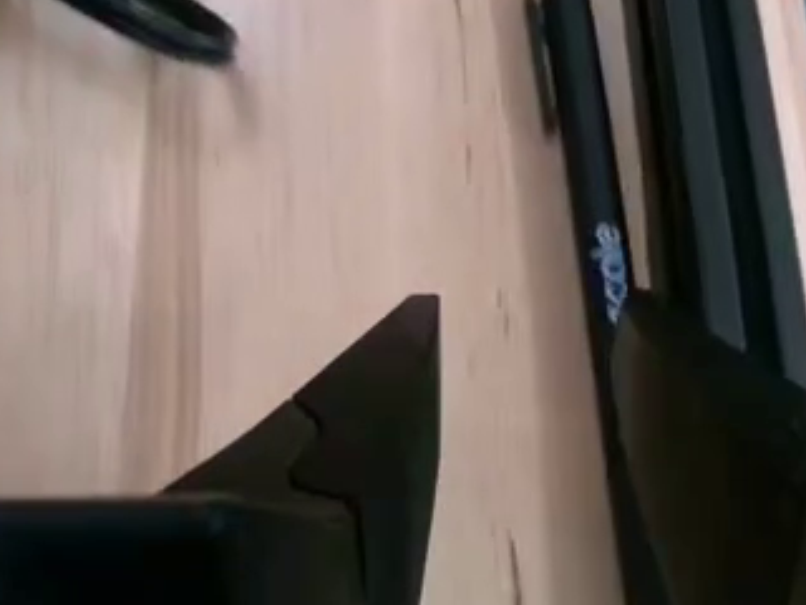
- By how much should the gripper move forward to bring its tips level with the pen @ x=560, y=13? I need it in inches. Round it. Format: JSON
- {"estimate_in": 3}
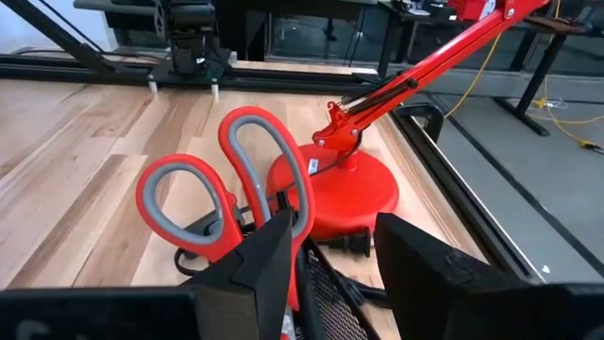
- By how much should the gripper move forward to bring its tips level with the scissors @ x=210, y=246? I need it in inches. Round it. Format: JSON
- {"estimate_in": 1}
